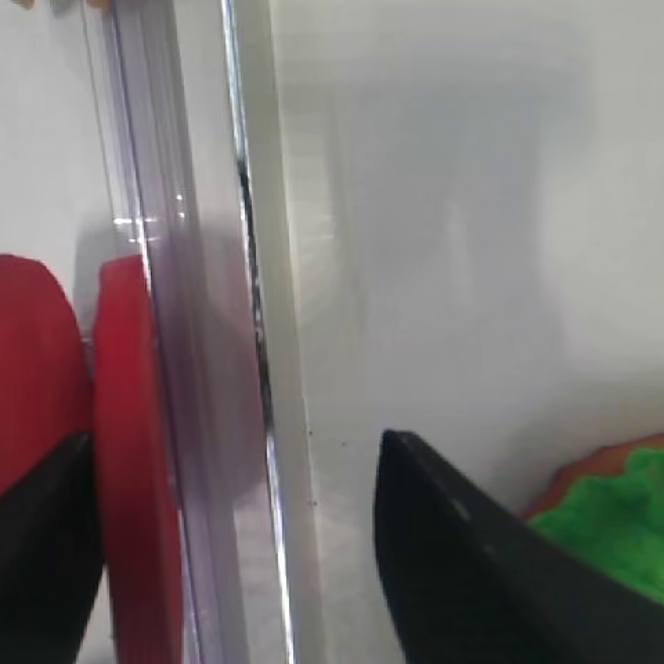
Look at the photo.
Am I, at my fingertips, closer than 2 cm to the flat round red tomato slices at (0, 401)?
no
